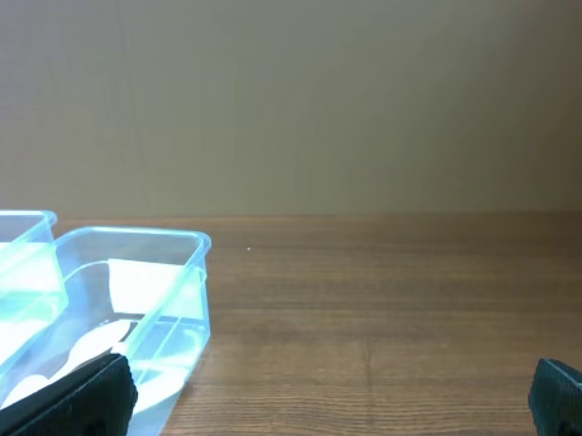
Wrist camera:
For alignment with the container at (105, 290), is a left correction of the hand required?
Answer: Yep
Please estimate how far the container at (105, 290) lies ahead of the gripper tips along its pointing axis. Reply in plain English.
Answer: Close to 0.252m.
